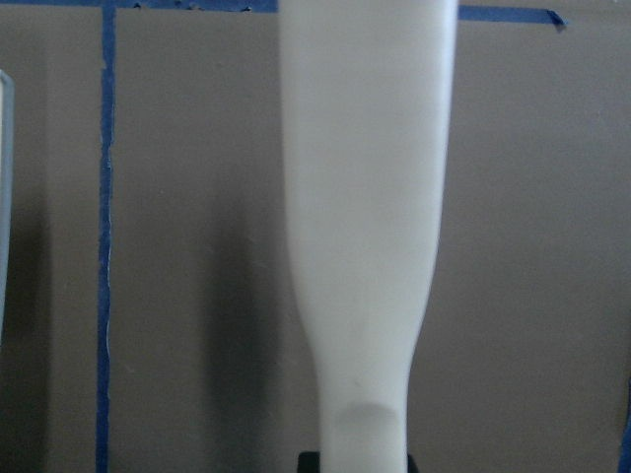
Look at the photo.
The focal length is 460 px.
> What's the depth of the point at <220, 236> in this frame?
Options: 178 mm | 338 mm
338 mm
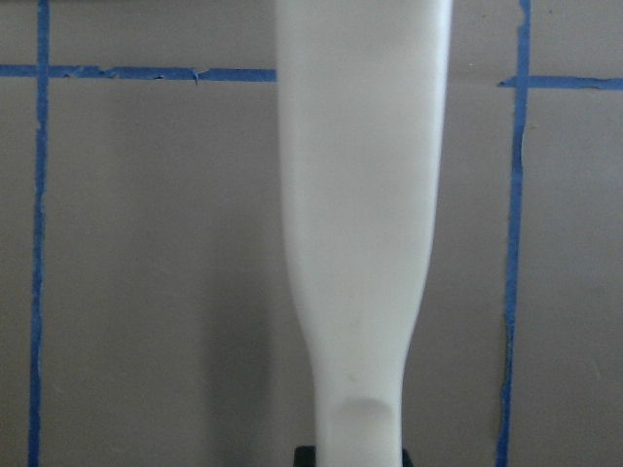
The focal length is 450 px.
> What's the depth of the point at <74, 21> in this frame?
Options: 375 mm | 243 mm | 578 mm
375 mm
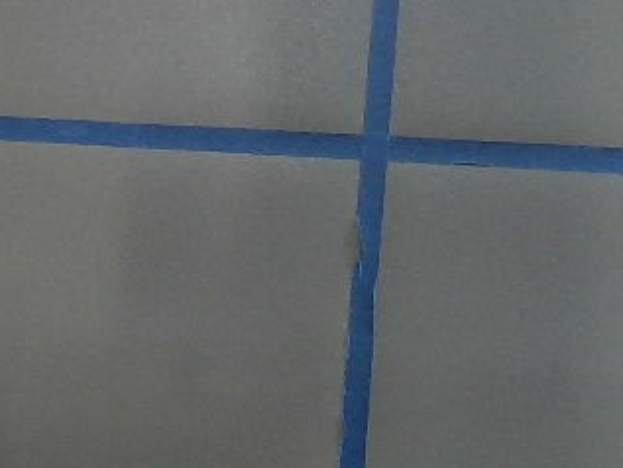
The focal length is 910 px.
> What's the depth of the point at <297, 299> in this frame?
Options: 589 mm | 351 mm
351 mm
